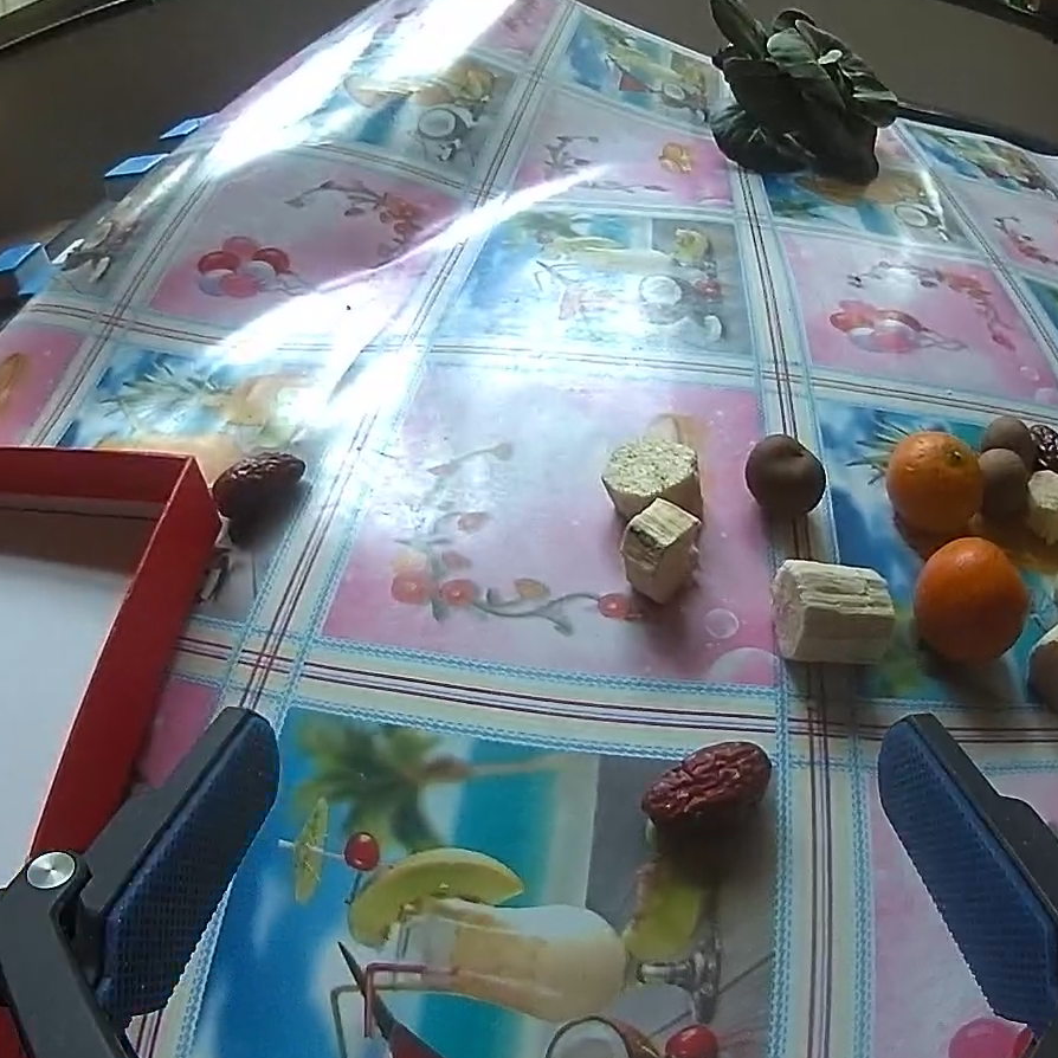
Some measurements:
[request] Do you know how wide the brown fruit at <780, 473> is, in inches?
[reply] 1.0
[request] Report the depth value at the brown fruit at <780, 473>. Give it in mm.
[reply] 212
